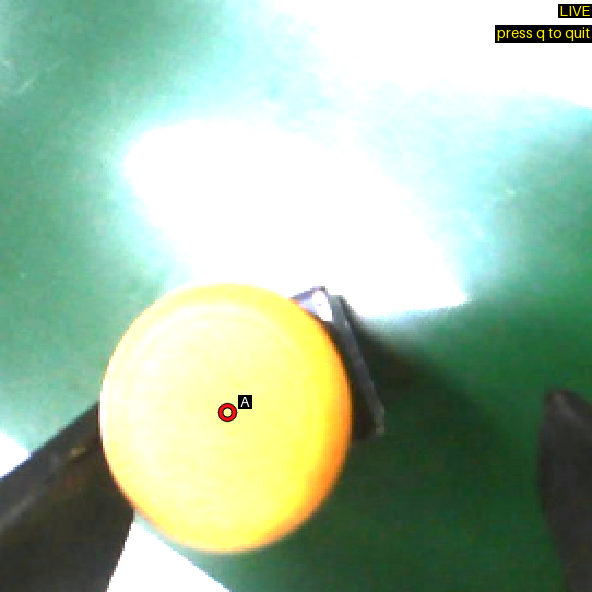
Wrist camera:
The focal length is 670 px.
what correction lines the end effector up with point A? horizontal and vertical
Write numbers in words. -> two centimetres to the left, two centimetres up
